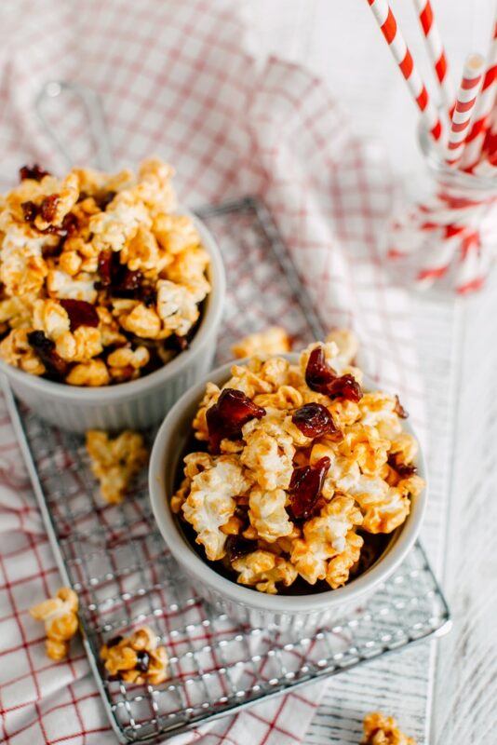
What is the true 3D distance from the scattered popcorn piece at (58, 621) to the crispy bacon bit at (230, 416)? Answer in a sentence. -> As the crow flies, the scattered popcorn piece at (58, 621) to the crispy bacon bit at (230, 416) is 4.2 in.
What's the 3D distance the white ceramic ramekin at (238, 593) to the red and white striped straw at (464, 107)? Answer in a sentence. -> The real-world distance between the white ceramic ramekin at (238, 593) and the red and white striped straw at (464, 107) is approximately 7.8 in.
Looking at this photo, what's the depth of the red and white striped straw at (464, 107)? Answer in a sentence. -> The estimated depth of the red and white striped straw at (464, 107) from the camera is 17.5 in.
